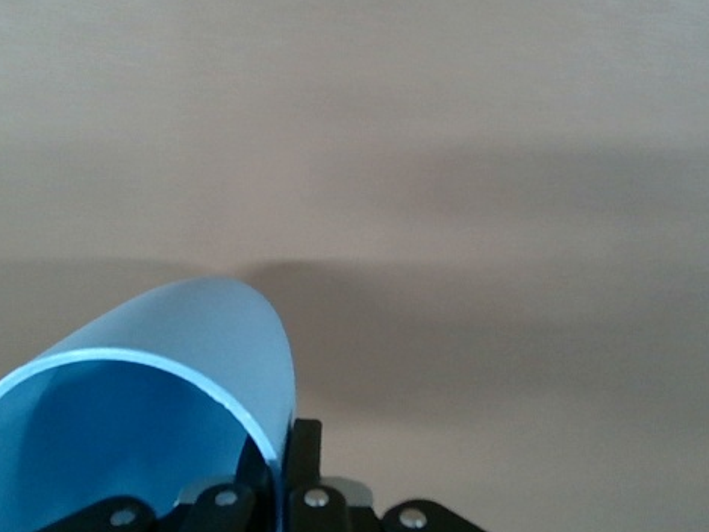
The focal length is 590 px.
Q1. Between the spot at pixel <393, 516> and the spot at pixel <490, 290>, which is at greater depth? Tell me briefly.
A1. The spot at pixel <490, 290>, by depth.

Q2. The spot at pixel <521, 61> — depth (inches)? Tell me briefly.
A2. About 9.2 in from the camera.

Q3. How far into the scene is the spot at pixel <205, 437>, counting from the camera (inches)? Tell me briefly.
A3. About 8.6 in.

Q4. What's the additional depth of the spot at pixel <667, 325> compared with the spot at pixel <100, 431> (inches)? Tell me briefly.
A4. The gap is 3.2 in.

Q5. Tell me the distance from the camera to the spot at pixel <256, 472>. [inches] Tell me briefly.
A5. That's 5.2 in.

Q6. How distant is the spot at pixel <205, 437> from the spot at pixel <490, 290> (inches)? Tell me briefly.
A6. About 5.3 in, straight-line.

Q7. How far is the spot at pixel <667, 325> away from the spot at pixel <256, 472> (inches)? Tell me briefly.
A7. roughly 8.4 in

